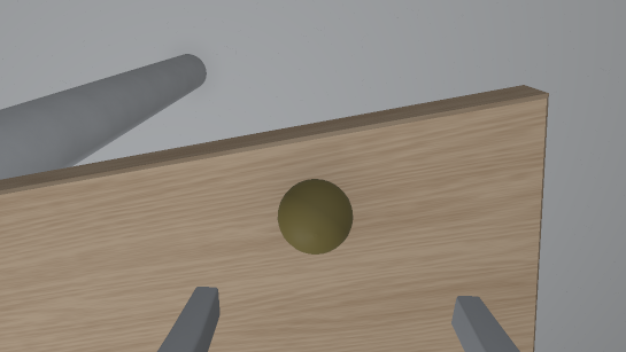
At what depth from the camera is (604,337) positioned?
1.363m

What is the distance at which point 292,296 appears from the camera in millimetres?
252

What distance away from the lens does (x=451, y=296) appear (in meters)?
0.251

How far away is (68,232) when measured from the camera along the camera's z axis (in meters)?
0.234

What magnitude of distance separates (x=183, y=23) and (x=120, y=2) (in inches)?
6.30

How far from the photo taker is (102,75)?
3.383 ft

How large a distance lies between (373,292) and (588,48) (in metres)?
1.072

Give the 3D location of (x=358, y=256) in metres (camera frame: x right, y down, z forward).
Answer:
(0.028, 0.050, 0.240)

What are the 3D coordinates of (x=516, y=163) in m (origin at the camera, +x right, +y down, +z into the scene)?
(0.110, -0.007, 0.217)

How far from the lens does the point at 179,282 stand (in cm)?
24.8

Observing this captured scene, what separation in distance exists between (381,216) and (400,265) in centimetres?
3.7

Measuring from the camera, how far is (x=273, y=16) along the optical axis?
979 mm

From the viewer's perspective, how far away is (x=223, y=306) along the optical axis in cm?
25.6

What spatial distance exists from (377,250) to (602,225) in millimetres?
1269
